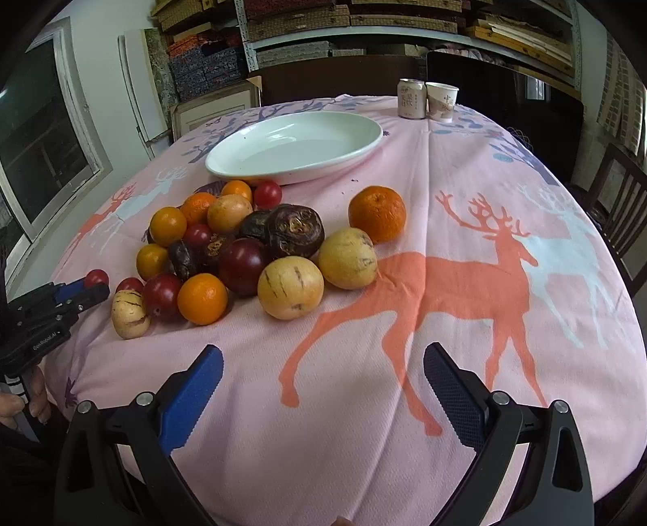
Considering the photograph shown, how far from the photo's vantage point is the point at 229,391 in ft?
0.41

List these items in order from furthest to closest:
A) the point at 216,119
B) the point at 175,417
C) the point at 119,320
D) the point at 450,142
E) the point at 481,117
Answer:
the point at 216,119 → the point at 481,117 → the point at 450,142 → the point at 119,320 → the point at 175,417

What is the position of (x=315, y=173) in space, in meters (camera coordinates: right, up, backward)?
(-0.009, 0.096, -0.255)

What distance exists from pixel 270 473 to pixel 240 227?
0.612 feet

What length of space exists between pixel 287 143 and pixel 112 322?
0.36m

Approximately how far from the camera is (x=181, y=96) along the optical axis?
1231 mm

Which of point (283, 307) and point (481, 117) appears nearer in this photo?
point (283, 307)

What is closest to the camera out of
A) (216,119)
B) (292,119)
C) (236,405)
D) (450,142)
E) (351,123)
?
(236,405)

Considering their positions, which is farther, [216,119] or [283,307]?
[216,119]

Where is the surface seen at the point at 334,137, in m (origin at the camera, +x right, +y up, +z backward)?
(0.017, 0.204, -0.371)

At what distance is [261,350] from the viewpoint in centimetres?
14.4

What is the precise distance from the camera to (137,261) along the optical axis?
0.615 ft

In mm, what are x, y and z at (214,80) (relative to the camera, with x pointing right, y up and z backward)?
(-685, 1162, -1154)

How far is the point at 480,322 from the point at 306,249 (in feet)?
0.41

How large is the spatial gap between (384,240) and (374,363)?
9.7 cm

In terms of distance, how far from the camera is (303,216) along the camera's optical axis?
169mm

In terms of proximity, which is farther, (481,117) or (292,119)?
(481,117)

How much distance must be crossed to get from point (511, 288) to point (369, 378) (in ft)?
0.42

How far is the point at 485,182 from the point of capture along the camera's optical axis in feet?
0.81

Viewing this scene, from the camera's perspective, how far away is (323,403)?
116 millimetres

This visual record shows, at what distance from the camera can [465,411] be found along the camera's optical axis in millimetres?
65

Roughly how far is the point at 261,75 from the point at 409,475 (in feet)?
5.10

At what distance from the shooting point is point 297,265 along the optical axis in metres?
0.14
